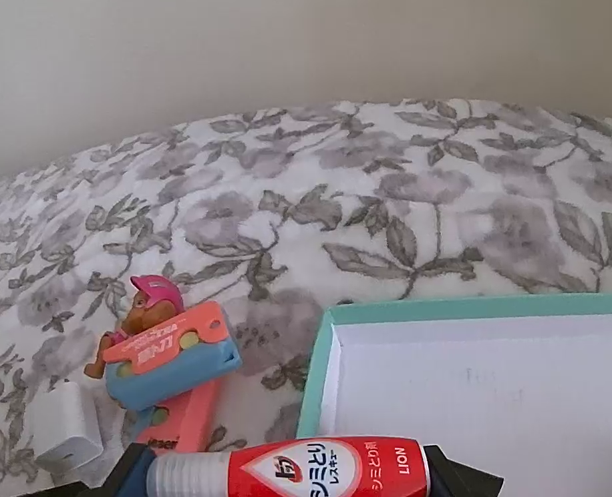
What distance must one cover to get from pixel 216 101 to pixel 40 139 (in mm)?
353

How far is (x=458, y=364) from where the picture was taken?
0.604ft

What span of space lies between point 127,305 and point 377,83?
0.34m

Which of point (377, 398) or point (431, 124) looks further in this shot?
point (431, 124)

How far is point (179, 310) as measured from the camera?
240mm

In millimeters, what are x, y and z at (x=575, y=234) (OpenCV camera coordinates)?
(171, -18, 224)

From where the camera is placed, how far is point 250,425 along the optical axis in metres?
0.19

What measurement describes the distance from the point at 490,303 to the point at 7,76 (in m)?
0.74

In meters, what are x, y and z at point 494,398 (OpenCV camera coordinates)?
(0.089, 0.065, 0.167)

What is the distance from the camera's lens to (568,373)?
0.17m

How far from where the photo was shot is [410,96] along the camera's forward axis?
0.43 metres

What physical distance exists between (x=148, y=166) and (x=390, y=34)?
0.30m

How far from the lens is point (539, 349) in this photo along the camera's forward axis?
178mm

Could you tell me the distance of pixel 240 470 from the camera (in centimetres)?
9.0

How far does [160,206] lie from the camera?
1.171 feet

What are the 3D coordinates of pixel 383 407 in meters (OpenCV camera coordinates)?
(0.037, 0.072, 0.178)

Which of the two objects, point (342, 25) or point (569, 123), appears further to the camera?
point (342, 25)

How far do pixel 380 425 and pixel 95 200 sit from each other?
389 millimetres

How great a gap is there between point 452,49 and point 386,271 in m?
0.29

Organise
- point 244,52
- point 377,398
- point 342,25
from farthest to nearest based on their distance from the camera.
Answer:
point 244,52
point 342,25
point 377,398

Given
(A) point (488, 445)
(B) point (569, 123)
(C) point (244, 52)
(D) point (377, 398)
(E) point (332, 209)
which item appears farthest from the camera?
(C) point (244, 52)

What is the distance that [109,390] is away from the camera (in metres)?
0.17

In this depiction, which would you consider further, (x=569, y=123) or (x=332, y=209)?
(x=569, y=123)
